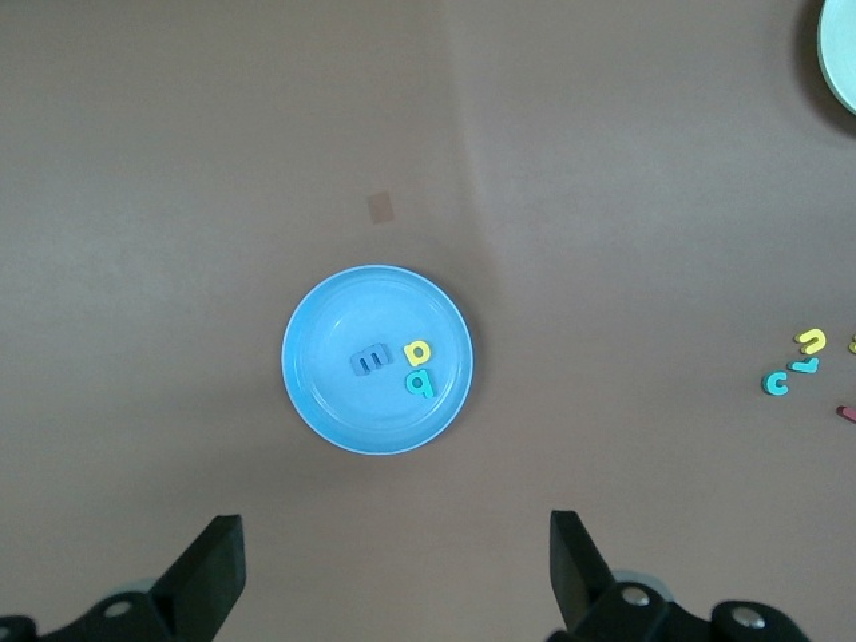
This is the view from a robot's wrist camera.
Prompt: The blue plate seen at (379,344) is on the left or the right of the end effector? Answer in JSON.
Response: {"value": "left"}

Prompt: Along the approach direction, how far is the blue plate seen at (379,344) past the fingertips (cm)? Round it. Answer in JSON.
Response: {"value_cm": 39}

